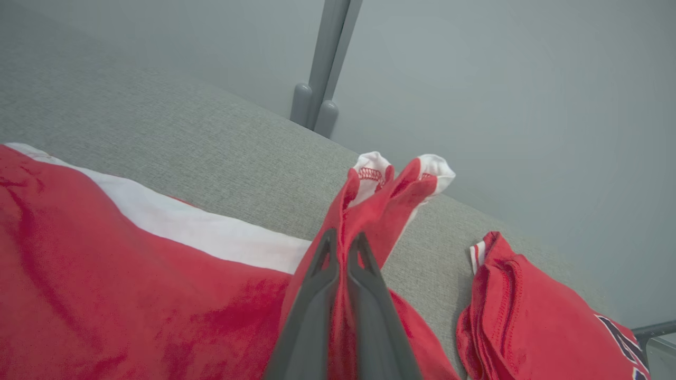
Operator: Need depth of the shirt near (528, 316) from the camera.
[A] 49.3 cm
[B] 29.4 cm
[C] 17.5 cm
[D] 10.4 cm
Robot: [C] 17.5 cm
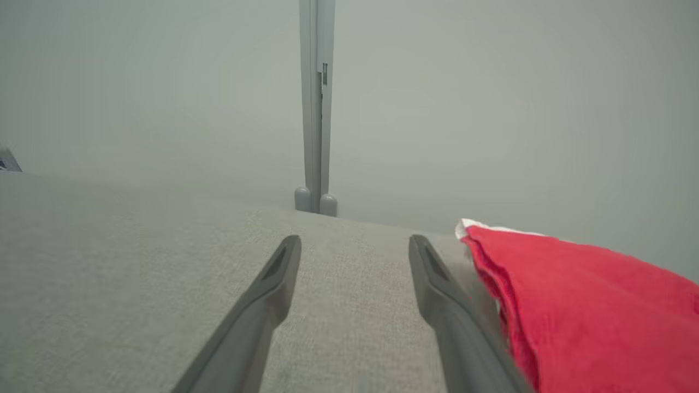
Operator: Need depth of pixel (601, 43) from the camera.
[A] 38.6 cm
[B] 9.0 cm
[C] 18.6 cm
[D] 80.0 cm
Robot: [A] 38.6 cm
